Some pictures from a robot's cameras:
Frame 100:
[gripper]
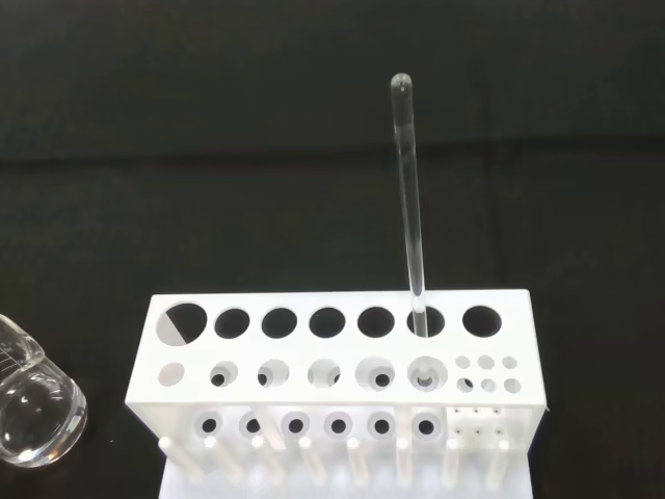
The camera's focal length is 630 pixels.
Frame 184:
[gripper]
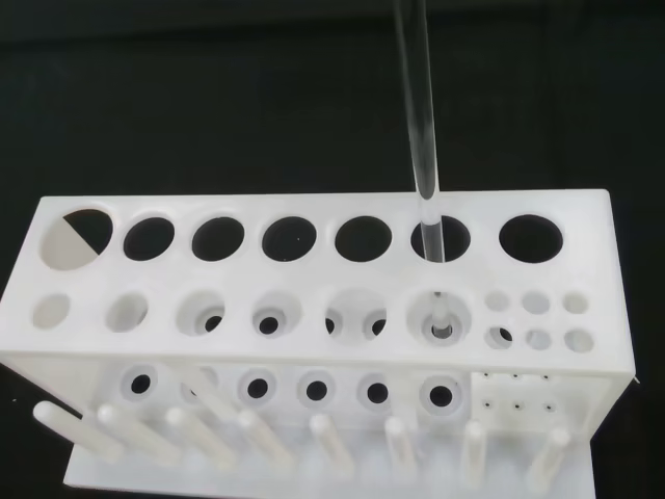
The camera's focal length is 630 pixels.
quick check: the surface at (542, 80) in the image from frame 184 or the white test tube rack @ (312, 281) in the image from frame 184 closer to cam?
The white test tube rack @ (312, 281) in the image from frame 184 is nearer the lens.
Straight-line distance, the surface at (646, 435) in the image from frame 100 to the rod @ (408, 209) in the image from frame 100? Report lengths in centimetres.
They're about 23.0 cm apart.
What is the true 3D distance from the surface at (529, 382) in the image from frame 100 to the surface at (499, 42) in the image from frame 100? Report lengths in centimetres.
I get 41.3 cm.
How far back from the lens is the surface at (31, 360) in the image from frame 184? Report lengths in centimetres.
About 24.4 cm.
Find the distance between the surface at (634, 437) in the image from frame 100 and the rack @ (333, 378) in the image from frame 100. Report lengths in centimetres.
Around 19.7 cm.
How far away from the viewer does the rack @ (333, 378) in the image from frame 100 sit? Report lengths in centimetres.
The camera is 35.7 cm from the rack @ (333, 378) in the image from frame 100.
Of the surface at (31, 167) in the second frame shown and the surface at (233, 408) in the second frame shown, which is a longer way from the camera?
My answer is the surface at (31, 167) in the second frame shown.
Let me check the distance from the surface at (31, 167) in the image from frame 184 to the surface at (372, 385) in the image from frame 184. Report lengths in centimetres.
They're about 26.2 cm apart.
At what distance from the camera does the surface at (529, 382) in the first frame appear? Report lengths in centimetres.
Its depth is about 33.4 cm.
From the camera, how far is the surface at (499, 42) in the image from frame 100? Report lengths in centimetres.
It's 63.5 cm away.
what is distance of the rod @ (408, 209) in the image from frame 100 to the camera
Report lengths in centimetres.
Around 30.1 cm.
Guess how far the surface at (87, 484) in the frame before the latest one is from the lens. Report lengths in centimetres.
Its depth is about 41.8 cm.
